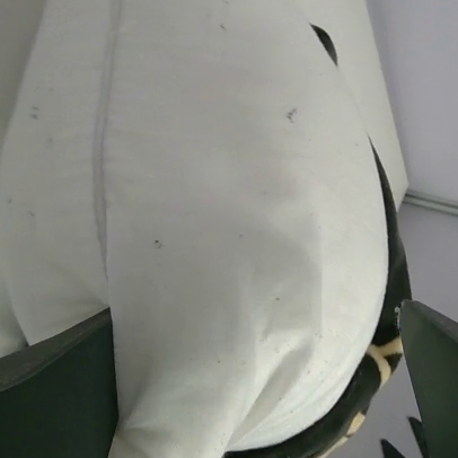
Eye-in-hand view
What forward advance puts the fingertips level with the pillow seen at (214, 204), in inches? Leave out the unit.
0.8
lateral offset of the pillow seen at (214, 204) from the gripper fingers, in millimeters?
left: 15
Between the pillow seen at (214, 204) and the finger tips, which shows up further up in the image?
the pillow seen at (214, 204)
